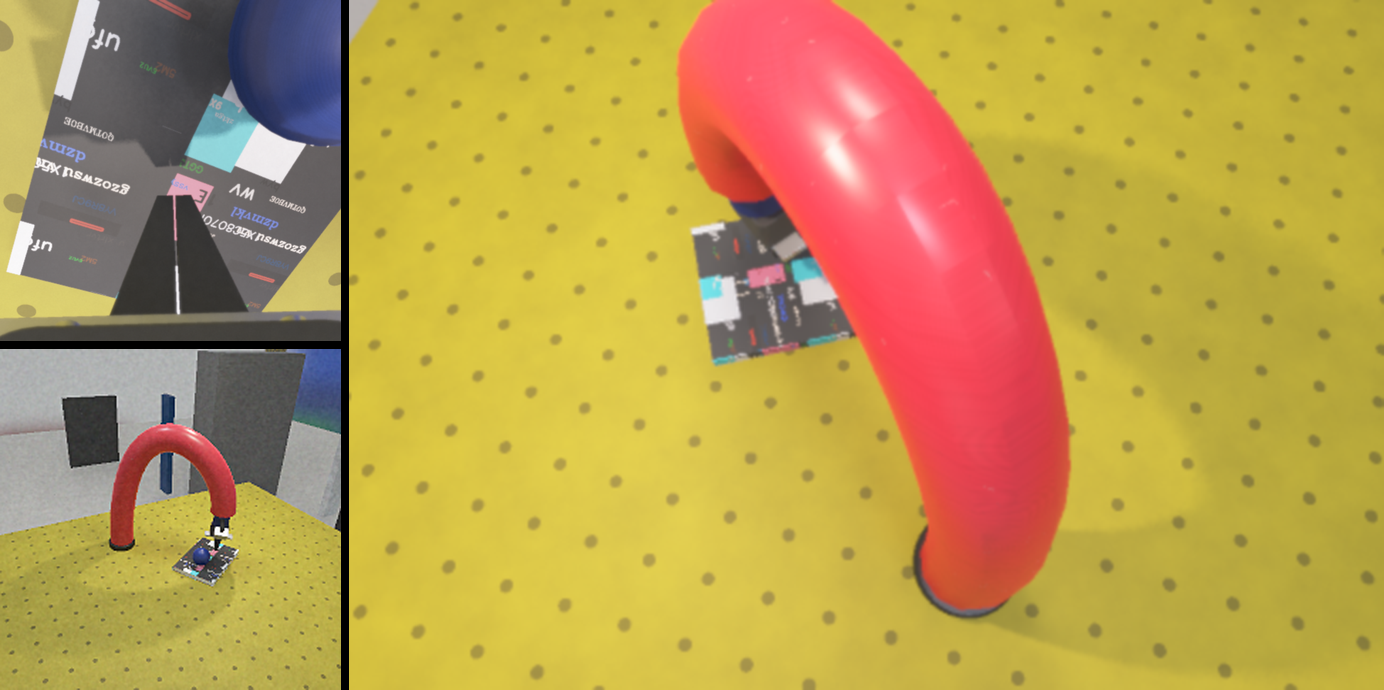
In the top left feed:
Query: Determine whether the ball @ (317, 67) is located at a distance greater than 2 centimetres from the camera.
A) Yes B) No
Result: A) Yes
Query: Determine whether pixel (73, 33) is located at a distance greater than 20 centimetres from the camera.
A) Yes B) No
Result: B) No
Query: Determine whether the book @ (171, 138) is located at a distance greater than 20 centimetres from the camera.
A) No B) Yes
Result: A) No
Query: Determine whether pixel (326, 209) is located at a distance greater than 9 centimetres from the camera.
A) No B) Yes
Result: B) Yes
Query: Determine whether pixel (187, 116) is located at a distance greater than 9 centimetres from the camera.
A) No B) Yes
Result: B) Yes
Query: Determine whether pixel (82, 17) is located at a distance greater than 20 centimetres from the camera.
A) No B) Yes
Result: A) No
